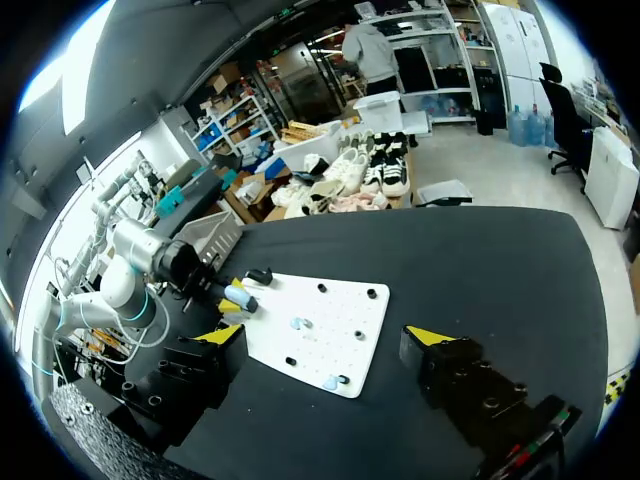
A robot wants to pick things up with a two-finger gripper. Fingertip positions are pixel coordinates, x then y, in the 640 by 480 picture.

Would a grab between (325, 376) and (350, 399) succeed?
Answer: Yes

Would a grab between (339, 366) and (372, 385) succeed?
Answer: No

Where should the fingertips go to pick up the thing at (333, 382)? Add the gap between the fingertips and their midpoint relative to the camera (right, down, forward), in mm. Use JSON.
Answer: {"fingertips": [[334, 399], [343, 370]], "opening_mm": 38, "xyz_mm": [17, 156, 209]}

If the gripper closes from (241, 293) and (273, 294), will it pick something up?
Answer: No

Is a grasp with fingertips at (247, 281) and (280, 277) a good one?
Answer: Yes

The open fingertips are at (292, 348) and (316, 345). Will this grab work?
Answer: No

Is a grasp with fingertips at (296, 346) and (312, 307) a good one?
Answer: Yes

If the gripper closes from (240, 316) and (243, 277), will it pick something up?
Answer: Yes

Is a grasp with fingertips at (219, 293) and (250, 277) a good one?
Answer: Yes

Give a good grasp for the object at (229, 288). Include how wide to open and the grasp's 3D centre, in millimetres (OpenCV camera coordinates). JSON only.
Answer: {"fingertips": [[222, 318], [249, 282]], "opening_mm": 82, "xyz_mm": [-158, 88, 346]}

